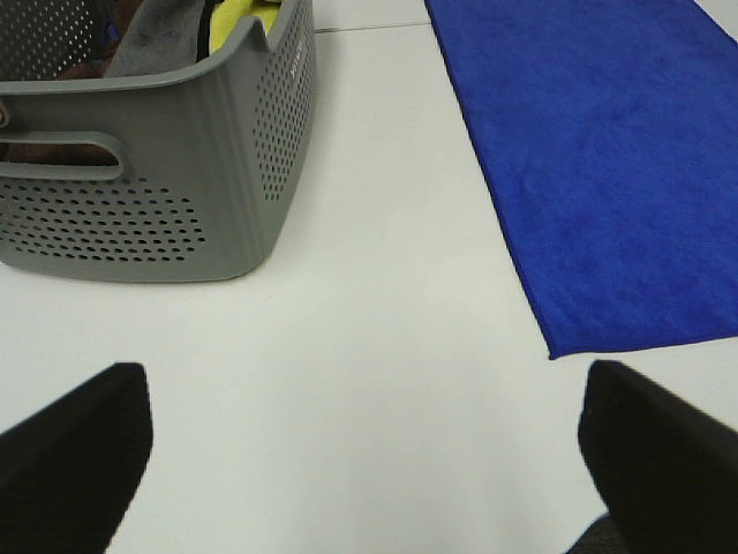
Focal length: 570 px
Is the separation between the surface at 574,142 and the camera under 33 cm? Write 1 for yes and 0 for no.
0
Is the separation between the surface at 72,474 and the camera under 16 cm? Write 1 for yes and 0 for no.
1
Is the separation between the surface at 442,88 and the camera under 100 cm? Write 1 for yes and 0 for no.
1
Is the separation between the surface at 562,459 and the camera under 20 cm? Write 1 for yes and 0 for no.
0
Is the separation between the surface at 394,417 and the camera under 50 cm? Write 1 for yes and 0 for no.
1
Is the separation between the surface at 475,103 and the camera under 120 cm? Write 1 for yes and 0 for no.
1
